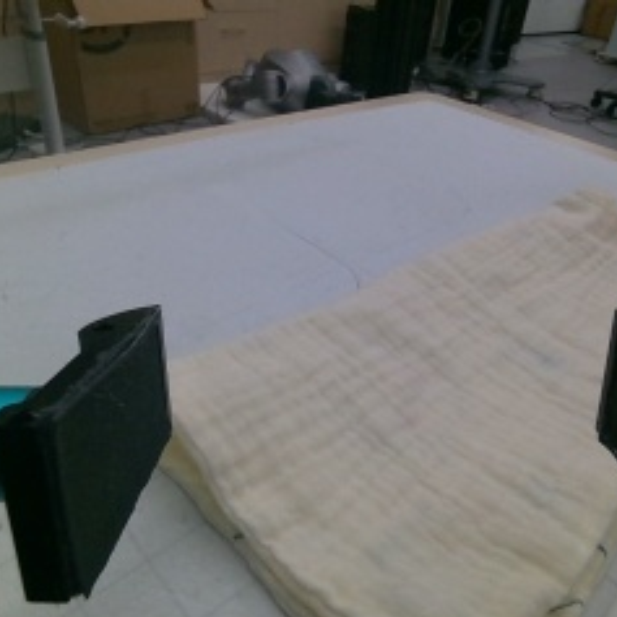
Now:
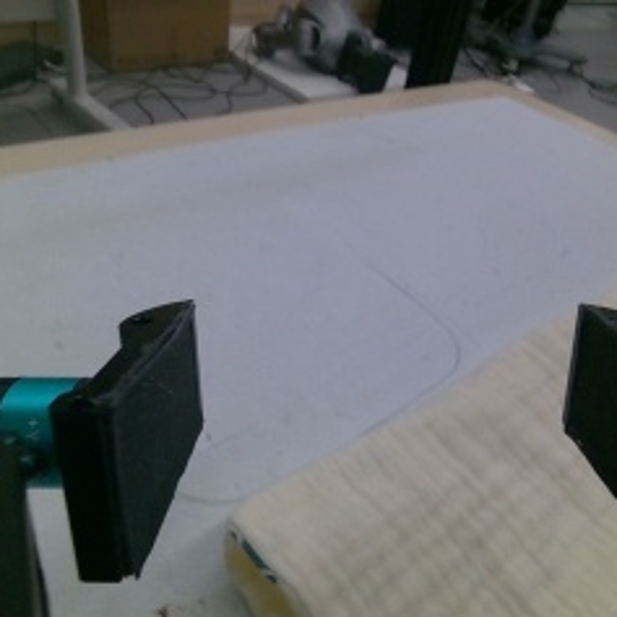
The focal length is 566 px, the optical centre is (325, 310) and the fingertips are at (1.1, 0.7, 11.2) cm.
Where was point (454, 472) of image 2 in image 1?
[330, 351]
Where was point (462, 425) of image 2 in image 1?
[341, 320]
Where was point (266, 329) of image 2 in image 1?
[187, 277]
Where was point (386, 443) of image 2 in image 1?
[273, 334]
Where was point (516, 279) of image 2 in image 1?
[417, 230]
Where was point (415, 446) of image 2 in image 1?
[298, 335]
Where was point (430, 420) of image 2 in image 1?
[313, 317]
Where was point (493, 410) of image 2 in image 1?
[370, 309]
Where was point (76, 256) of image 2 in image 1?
[25, 237]
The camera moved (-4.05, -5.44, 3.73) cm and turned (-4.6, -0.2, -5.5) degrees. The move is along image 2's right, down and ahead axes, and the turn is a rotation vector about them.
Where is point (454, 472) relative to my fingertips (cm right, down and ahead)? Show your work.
Match in image 1: (330, 351)
Lens distortion: small
Corrected for the turn = (330, 351) rotated by (4.6, 0.2, 5.5) degrees = (330, 306)
Disparity in y = 306 - 472 = -166 px
Pixels from centre = 306 - 310 = -4 px
Depth = (focal length × move down - pixels from centre × move ahead) / disparity = (566 × (-5.44) - (-4) × 3.73) / (-166) = (-3079.04 - (-14.92)) / (-166) = -3064.12 / (-166) = 18.5 cm
Right of the camera = (x - centre x) × depth / focal length = (454 - 325) × 18.5 / 566 = 4.2 cm
Down from the camera = (y - centre y) × depth / focal length = (472 - 310) × 18.5 / 566 = 5.3 cm
Offset = (right, down, depth) - fingertips = (4.2, 5.3, 18.5) - (1.1, 0.7, 11.2) = (3.1, 4.6, 7.3) cm
Would closing now pinch that exact spot? no
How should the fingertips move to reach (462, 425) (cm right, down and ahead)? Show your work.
Match in image 1: (341, 320)
Lens distortion: small
Corrected for the turn = (341, 320) rotated by (4.6, 0.2, 5.5) degrees = (344, 276)
Disparity in y = 276 - 425 = -149 px
Pixels from centre = 276 - 310 = -34 px
Depth = (focal length × move down - pixels from centre × move ahead) / disparity = (566 × (-5.44) - (-34) × 3.73) / (-149) = (-3079.04 - (-126.82)) / (-149) = -2952.22 / (-149) = 19.8 cm
Right of the camera = (x - centre x) × depth / focal length = (462 - 325) × 19.8 / 566 = 4.8 cm
Down from the camera = (y - centre y) × depth / focal length = (425 - 310) × 19.8 / 566 = 4.0 cm
Offset = (right, down, depth) - fingertips = (4.8, 4.0, 19.8) - (1.1, 0.7, 11.2) = (3.7, 3.3, 8.6) cm
Would closing now pinch that exact spot? no
